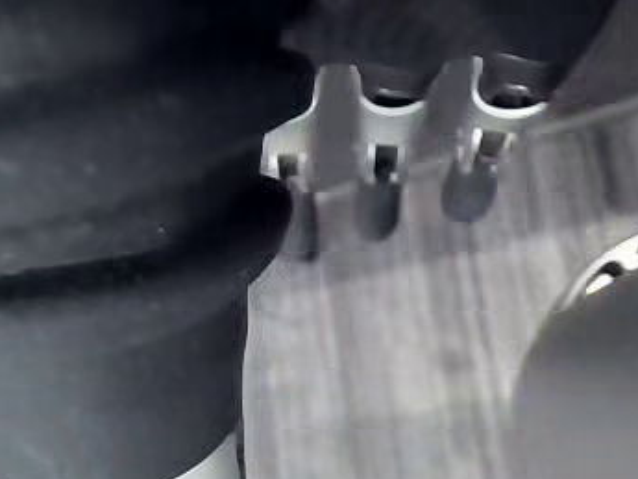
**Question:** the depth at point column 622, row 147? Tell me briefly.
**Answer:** Maybe 596 mm.

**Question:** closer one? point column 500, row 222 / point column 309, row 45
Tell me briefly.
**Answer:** Should be point column 309, row 45.

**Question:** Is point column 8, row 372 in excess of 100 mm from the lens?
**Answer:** no

